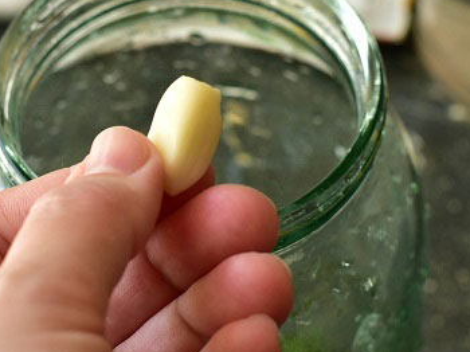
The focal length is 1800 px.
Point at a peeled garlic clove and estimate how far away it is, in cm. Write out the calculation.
Location: (185, 132)
Opposite edges: (176, 194), (192, 78)
Apparent size = √((192 - 176)² + (194 - 78)²) = 117 px
True size ≈ 2.5 cm
Distance = focal length · true size / apparent size = 1800 · 2.5 / 117 = 38.5 cm
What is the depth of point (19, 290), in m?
0.333
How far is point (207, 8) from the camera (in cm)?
46.4
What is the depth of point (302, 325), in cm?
42.2
